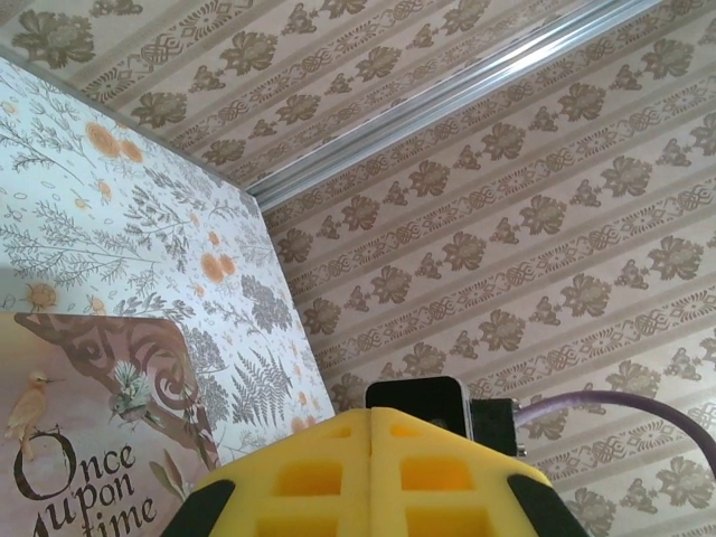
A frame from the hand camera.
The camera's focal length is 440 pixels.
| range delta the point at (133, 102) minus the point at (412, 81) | -0.18m. |
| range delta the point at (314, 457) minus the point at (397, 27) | -0.51m. |
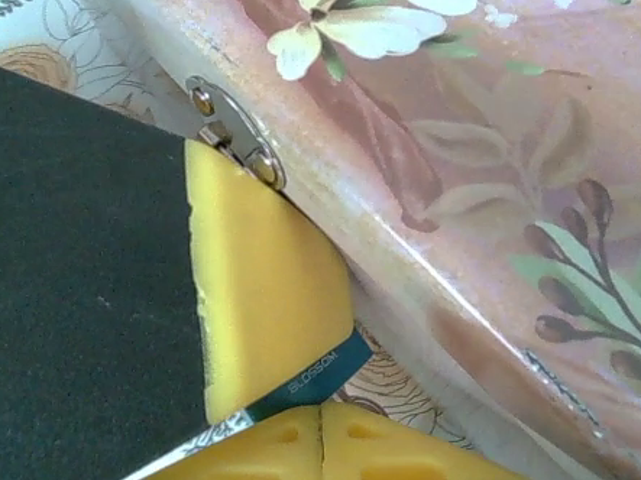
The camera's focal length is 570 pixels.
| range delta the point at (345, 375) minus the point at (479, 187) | 0.03m. |
